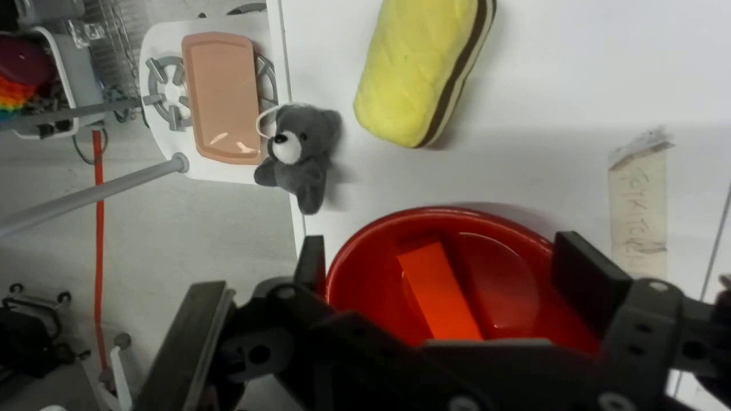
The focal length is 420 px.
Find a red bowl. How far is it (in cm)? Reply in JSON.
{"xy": [518, 309], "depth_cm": 26.0}
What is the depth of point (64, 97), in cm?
118.3
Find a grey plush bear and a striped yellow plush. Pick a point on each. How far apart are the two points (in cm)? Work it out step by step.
Grey plush bear: at (293, 170), depth ~ 25.5 cm
Striped yellow plush: at (430, 33), depth ~ 18.3 cm
Gap in the image plane ~ 9.0 cm
Depth gap = 25.5 - 18.3 = 7.2 cm
Straight-line distance = sqrt(gap in the image plane**2 + depth gap**2) = sqrt(9.0**2 + 7.2**2) = 11.5 cm
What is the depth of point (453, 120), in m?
0.241
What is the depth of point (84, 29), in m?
1.185
